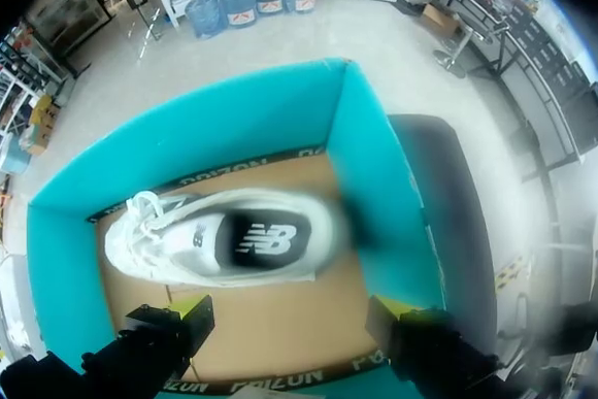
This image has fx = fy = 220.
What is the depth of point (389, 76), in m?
0.306
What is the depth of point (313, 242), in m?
0.144
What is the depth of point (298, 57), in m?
0.323
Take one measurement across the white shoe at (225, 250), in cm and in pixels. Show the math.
Actual size ≈ 7.7 cm
Edges: (225, 191), (225, 286)
Apparent size = 286 - 191 = 95 px
